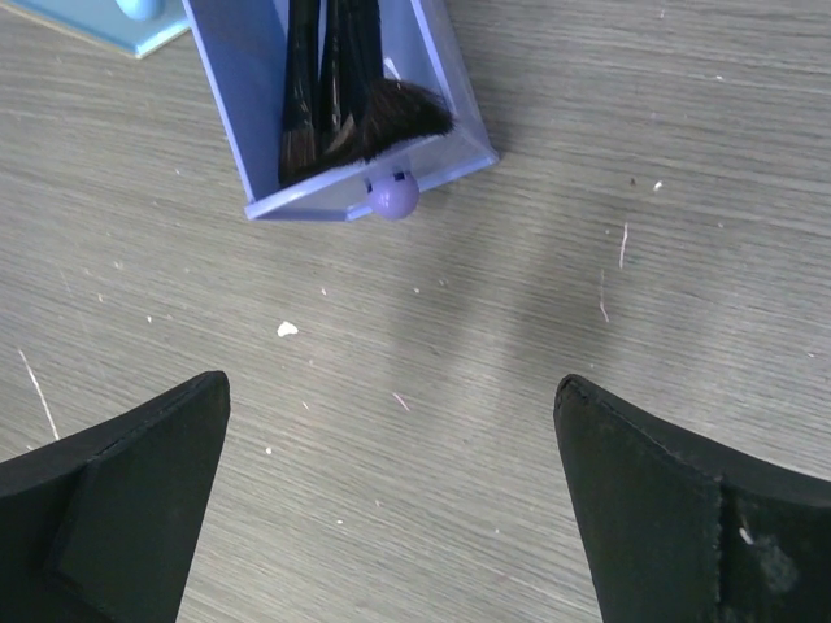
(1) In this image, is the pulled-out blue drawer at column 238, row 26 less than 30 cm from the tips of the fingers? Write 1 for yes and 0 for no.
Solution: 1
(2) How far is it from the fingertips to the brush at column 300, row 152? Answer in cm.
Solution: roughly 9.8 cm
